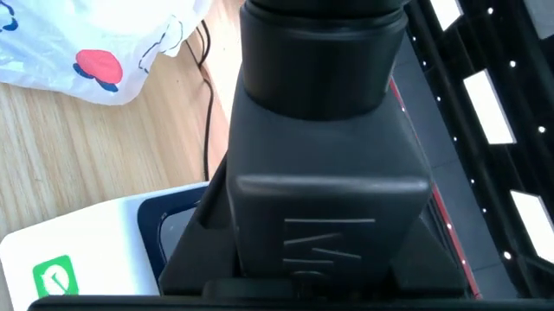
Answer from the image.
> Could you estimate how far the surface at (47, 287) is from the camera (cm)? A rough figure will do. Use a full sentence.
The z-distance from the camera to the surface at (47, 287) is 11 cm.
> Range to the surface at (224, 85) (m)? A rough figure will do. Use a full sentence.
The z-distance from the camera to the surface at (224, 85) is 0.55 m.
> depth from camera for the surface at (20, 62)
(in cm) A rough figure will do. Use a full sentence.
The surface at (20, 62) sits 15 cm from the camera.
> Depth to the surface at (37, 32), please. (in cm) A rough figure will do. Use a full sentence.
In this image, the depth of the surface at (37, 32) is roughly 15 cm.
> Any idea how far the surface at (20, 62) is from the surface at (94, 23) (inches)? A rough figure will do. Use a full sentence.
Measured point to point, the surface at (20, 62) and the surface at (94, 23) are 2 in apart.
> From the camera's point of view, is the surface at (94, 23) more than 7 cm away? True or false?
True
